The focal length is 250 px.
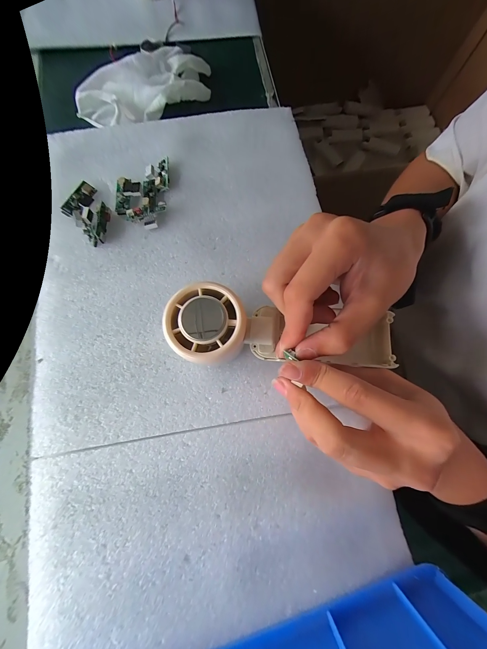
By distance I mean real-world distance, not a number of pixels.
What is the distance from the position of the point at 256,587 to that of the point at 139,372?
17.9cm

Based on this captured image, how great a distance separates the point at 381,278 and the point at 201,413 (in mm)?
163

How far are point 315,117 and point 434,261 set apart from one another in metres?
0.73

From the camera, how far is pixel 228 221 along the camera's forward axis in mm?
243

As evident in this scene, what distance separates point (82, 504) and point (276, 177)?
33.5 centimetres

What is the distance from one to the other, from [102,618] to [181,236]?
0.977 feet

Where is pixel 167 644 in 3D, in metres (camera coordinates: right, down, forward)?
(-0.052, 0.217, 0.169)

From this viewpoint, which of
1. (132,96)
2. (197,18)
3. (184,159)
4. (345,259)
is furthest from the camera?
(197,18)

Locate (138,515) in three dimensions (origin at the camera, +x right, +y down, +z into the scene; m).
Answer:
(-0.078, 0.143, 0.185)

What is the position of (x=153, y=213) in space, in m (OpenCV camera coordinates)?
(-0.086, -0.106, 0.236)

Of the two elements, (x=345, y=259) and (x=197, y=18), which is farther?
(x=197, y=18)

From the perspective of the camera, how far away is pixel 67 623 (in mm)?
170

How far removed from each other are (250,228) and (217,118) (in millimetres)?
152

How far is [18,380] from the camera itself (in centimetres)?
23.6

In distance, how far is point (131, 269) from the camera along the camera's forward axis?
0.23 metres

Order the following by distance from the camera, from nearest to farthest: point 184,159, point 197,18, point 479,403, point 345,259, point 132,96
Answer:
point 345,259
point 479,403
point 184,159
point 132,96
point 197,18

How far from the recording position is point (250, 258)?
234 mm

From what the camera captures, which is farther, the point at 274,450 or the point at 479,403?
the point at 479,403

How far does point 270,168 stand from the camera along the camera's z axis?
0.26m

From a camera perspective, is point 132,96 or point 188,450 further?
point 132,96

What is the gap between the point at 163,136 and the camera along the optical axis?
273mm

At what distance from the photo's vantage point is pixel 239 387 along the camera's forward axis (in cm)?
20.7

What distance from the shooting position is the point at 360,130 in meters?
0.73
